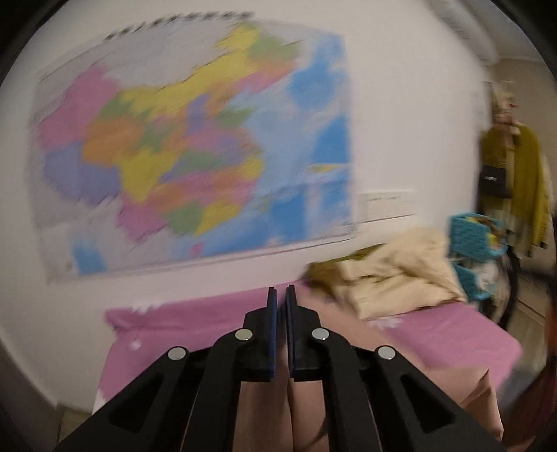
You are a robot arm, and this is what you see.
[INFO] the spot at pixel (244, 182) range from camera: 44.0 cm
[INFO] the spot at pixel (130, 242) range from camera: 39.6 cm
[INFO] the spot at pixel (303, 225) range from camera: 51.7 cm
